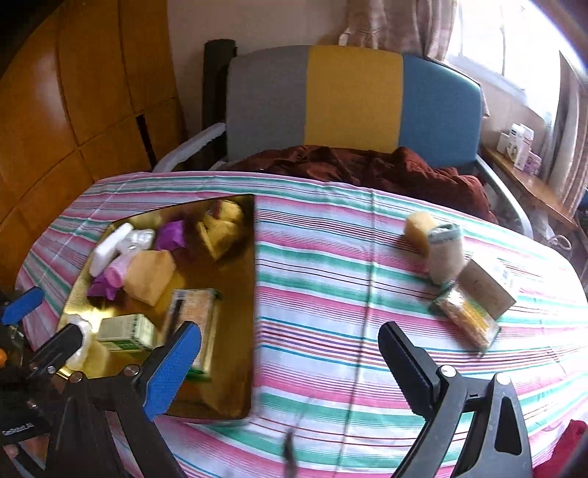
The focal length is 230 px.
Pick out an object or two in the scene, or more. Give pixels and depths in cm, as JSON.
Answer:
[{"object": "crumpled maroon blanket", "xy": [368, 166], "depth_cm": 68.2}, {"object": "bed", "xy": [331, 257], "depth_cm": 29.2}]

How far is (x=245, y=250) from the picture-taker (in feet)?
1.008

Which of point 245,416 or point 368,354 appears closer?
point 245,416

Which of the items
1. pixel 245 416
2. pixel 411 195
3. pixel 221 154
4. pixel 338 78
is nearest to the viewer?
pixel 245 416

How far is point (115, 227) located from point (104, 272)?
0.316 feet

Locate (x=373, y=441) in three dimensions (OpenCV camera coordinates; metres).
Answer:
(0.076, 0.166, 0.142)

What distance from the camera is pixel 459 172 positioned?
0.694m

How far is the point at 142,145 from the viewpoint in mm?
928

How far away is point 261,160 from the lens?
64.1 cm

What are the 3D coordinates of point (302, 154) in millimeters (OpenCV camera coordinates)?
(39, -297, 612)

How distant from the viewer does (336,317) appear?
9.27 inches

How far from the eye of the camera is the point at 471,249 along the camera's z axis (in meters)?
0.301

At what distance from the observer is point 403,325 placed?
0.225 metres

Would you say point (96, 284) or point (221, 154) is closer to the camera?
point (96, 284)

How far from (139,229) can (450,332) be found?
48.3 centimetres

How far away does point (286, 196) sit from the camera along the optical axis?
39.2 centimetres

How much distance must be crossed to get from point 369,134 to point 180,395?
938mm

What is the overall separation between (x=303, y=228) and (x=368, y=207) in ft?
0.420
